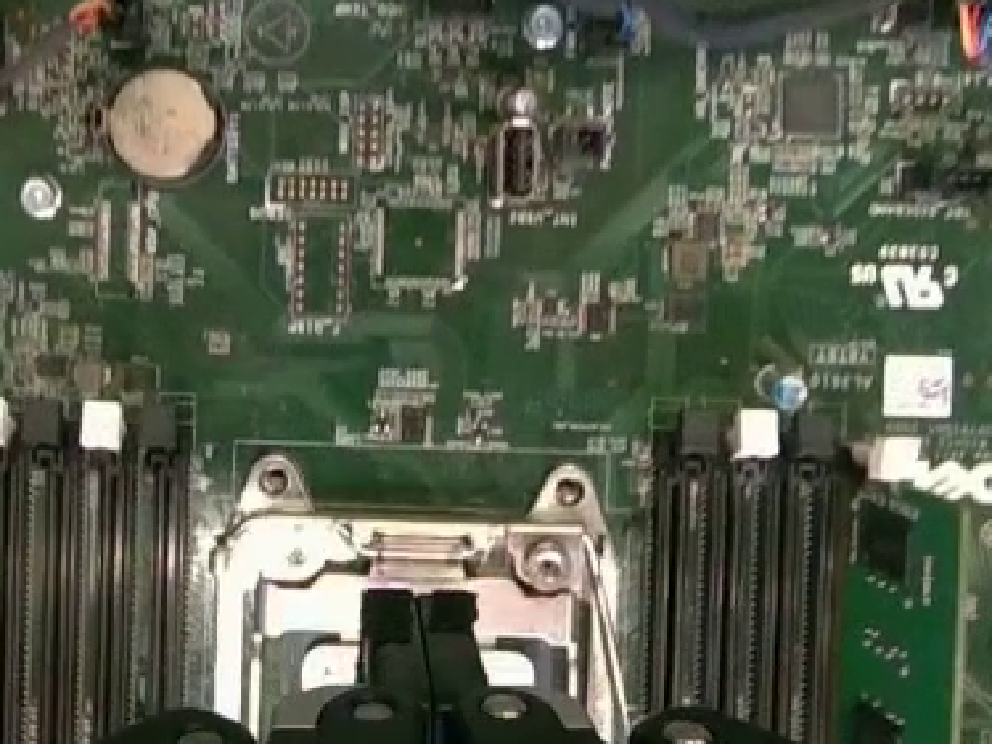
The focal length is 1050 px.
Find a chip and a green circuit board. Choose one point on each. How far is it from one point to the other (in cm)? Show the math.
Chip: at (810, 96), depth ≈ 20.0 cm
Green circuit board: at (416, 244), depth ≈ 20.0 cm
Offset across the image ≈ 8.0 cm
Depth offset = 20.0 - 20.0 = 0.0 cm
Straight-line distance = sqrt(offset across the image^2 + depth offset^2) = sqrt(8.0^2 + 0.0^2) = 8.0 cm
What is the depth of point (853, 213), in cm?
20.0
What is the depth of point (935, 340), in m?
0.199
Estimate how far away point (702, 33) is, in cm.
18.6
